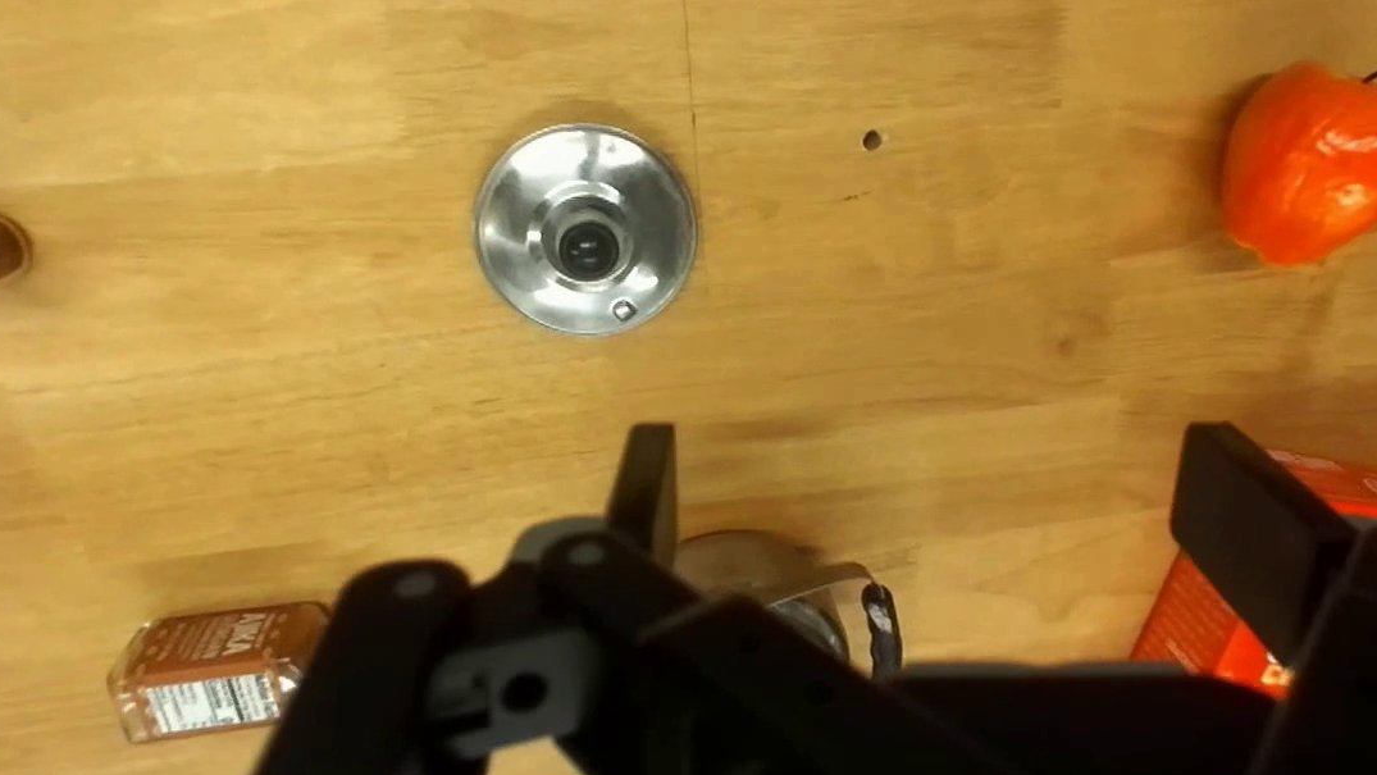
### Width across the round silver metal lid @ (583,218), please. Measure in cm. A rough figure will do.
9

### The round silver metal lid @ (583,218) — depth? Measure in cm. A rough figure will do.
38

